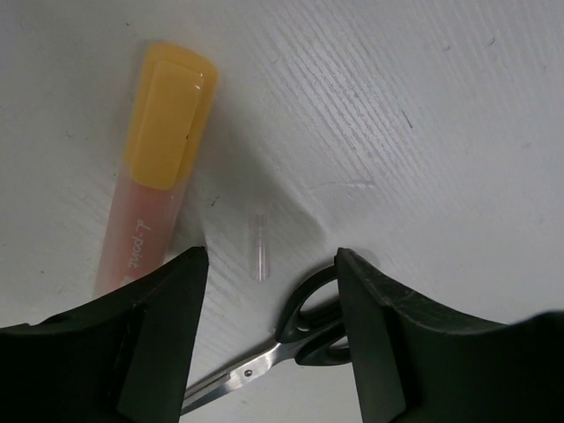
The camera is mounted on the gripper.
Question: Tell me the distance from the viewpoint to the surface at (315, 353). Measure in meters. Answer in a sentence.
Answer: The camera sees the surface at (315, 353) at a depth of 0.185 meters.

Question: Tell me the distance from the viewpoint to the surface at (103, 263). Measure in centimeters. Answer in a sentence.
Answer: From where the picture was taken, the surface at (103, 263) is about 13.6 centimeters away.

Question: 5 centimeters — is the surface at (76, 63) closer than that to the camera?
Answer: no

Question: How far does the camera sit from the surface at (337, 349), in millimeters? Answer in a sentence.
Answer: From where the picture was taken, the surface at (337, 349) is about 193 millimeters away.

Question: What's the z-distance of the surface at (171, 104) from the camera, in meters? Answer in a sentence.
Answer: The surface at (171, 104) is at a depth of 0.107 meters.

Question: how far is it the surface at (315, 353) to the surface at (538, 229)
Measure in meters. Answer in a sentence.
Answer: The vector from the surface at (315, 353) to the surface at (538, 229) has a length of 0.139 meters.

